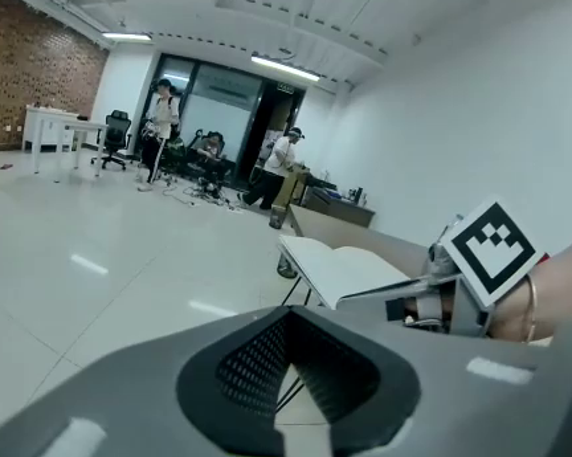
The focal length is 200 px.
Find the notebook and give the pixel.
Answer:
(351, 270)

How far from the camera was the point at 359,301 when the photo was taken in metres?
0.19

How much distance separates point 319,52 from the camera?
2.53m

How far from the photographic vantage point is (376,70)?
2.31 meters

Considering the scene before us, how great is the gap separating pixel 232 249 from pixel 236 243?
151 mm

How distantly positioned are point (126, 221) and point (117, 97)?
3.79 metres

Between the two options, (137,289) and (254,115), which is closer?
(137,289)

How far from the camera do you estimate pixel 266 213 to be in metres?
3.19

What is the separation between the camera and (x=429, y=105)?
129.8 centimetres

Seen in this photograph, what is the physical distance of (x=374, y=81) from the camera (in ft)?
7.67

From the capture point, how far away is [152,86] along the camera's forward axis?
327.2cm

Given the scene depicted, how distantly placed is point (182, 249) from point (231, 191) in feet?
8.05

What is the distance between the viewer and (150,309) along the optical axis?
36.05 inches

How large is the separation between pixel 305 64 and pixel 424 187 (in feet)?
10.94

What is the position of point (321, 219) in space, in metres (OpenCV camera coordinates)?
(0.130, -0.034, 0.734)

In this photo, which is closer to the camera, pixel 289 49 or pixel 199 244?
pixel 199 244

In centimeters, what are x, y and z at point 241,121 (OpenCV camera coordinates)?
(-93.1, -224.5, 378.7)

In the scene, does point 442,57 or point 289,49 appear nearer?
point 442,57
